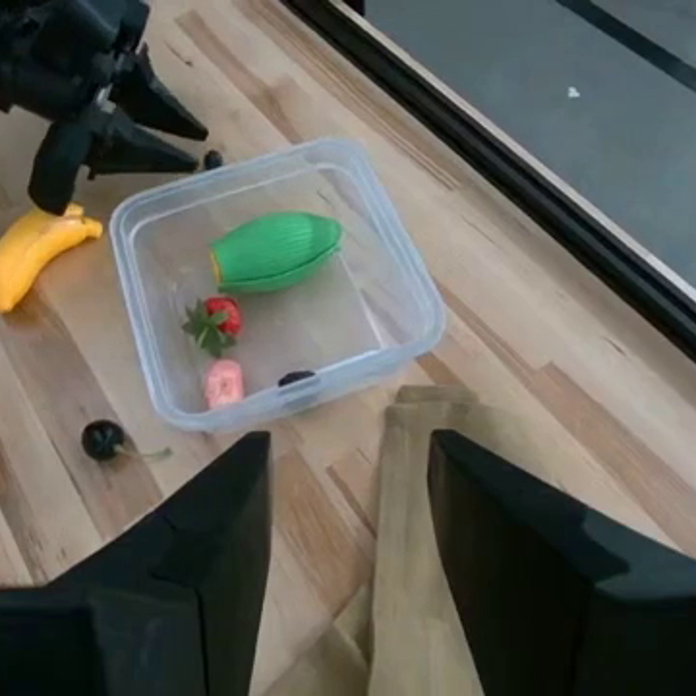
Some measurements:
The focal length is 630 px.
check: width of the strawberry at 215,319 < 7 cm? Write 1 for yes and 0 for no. 1
